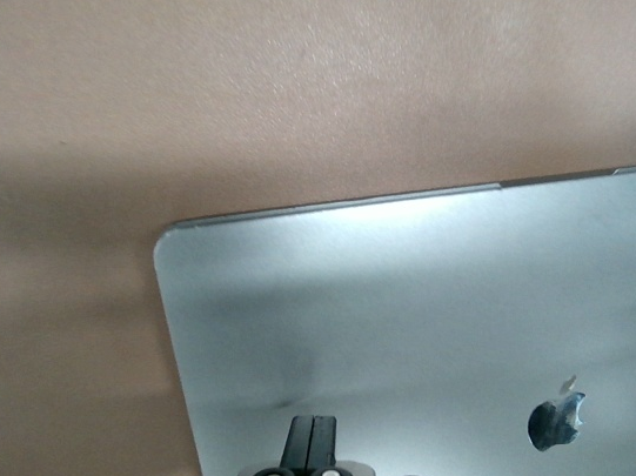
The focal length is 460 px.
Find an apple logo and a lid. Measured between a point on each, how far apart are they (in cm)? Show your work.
Apple logo: pixel (555, 416), depth ≈ 21.7 cm
Lid: pixel (434, 302), depth ≈ 18.2 cm
Gap in the image plane ≈ 8.7 cm
Depth gap = 21.7 - 18.2 = 3.5 cm
Total distance = √(gap in the image plane² + depth gap²) = √(8.7² + 3.5²) = 9.4 cm
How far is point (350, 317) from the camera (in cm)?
17.5
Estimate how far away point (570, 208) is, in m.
0.184
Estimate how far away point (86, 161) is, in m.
0.145
